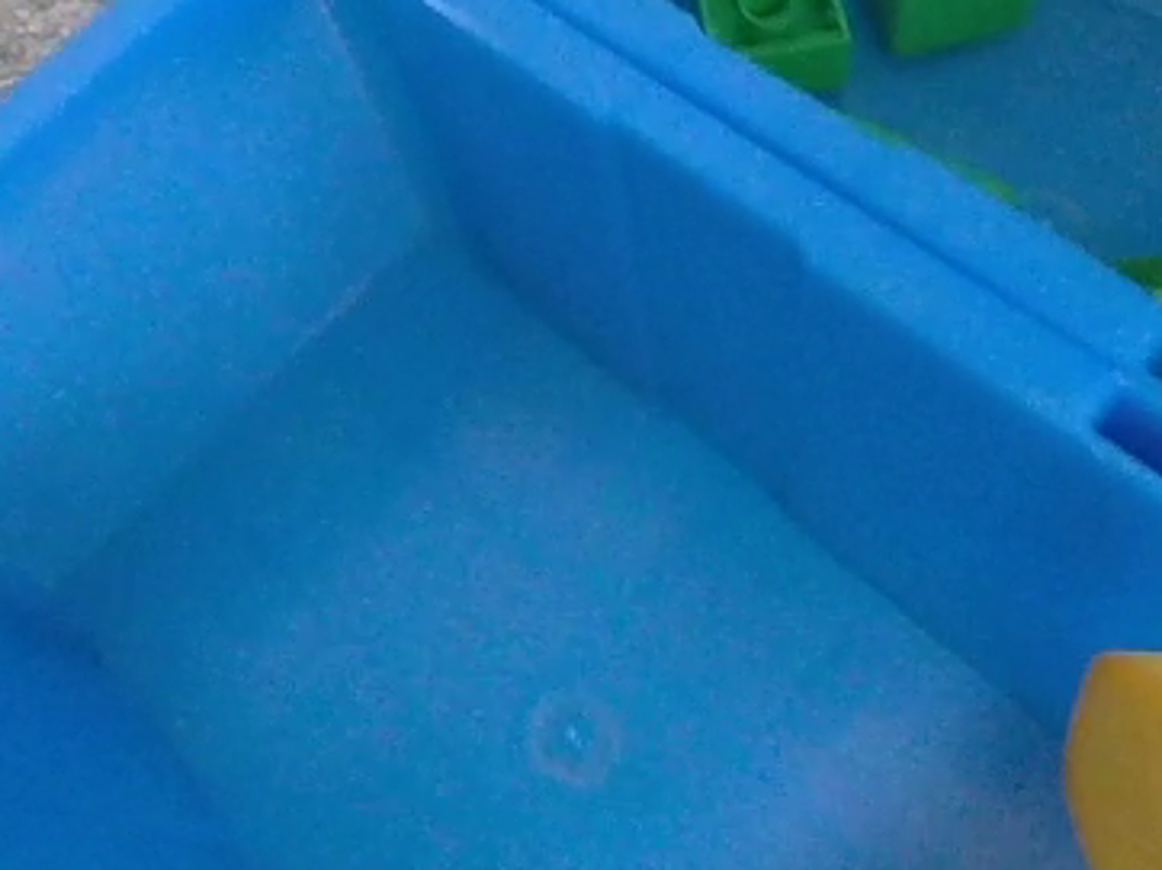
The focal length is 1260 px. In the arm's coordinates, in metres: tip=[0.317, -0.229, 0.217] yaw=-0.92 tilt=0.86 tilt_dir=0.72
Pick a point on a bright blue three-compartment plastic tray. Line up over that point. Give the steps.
Bright blue three-compartment plastic tray: at (422, 512)
Spot straight below the gripper: (507, 778)
Error right in the picture ~ -0.016 m
Error up in the picture ~ 0.054 m
Picture right, in the arm's axes = (cos(yaw), sin(yaw)) = (cos(-0.92), sin(-0.92)) = (0.606, -0.796)
Picture up, in the arm's axes = (-sin(yaw), cos(yaw)) = (0.796, 0.606)
Move = error right * picture right + error up * picture up = -0.016 * (0.606, -0.796) + 0.054 * (0.796, 0.606) = (0.033, 0.045) m
Target = tip + move = (0.317, -0.229) + (0.033, 0.045) = (0.350, -0.184) m
Distance to move = sqrt(0.033**2 + 0.045**2) = 0.056 m
Lined up to begin with (within 0.02 m)? 0.056 >= 0.02, so no
